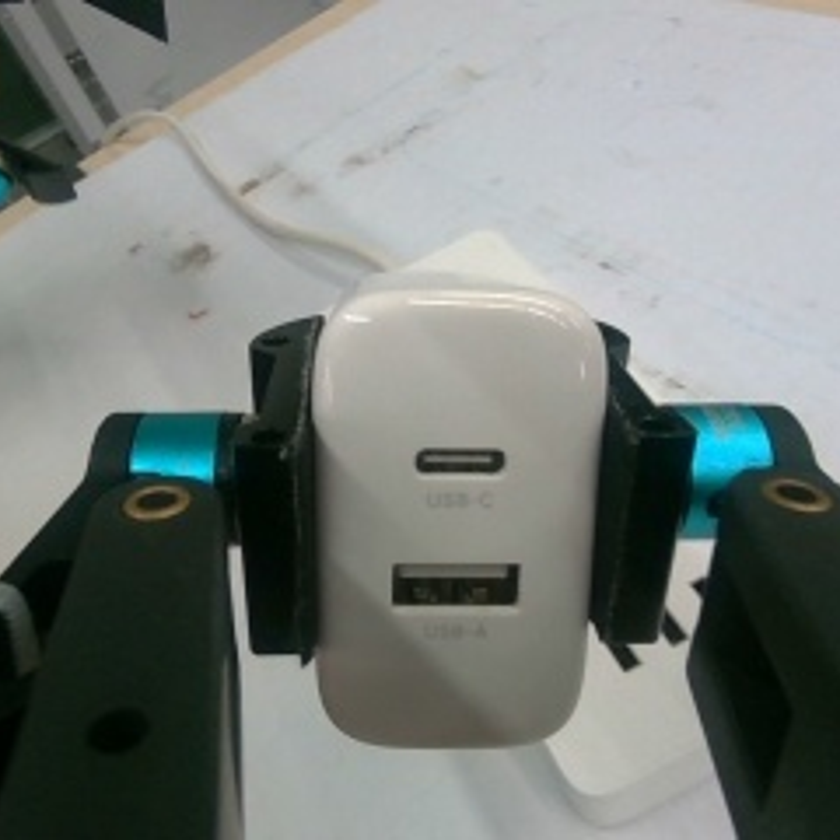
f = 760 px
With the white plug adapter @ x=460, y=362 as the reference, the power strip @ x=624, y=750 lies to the right in the picture.
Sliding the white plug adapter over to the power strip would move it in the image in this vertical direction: down.
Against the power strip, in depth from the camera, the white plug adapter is closer.
